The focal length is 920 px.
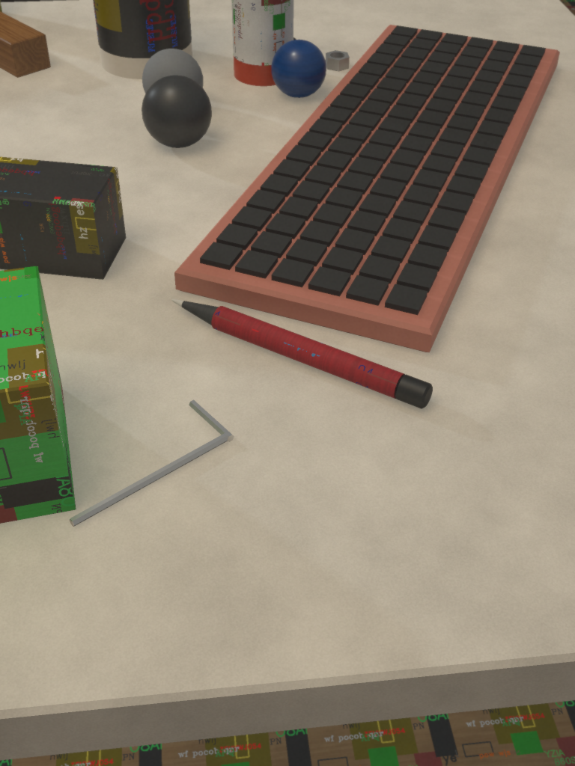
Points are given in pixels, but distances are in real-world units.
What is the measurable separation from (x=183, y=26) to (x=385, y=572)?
461 millimetres

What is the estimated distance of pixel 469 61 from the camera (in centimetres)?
63.7

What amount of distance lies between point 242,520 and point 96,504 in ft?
0.182

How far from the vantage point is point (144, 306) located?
44.8 centimetres

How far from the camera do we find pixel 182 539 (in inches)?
13.38

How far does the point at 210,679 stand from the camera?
297 mm

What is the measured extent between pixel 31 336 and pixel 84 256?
0.139 meters

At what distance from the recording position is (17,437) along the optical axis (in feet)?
1.045

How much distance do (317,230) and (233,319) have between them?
0.079 m

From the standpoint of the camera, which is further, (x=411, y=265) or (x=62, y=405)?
(x=411, y=265)

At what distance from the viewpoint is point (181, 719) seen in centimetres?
30.1

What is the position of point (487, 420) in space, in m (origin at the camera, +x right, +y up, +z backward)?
(0.085, -0.016, -0.390)

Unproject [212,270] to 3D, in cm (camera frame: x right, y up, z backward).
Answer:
(-3.7, 5.5, -44.7)

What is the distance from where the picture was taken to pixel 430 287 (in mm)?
437

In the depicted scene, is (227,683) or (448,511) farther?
(448,511)

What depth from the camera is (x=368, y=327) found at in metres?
0.425

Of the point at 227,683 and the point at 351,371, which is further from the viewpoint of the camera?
the point at 351,371
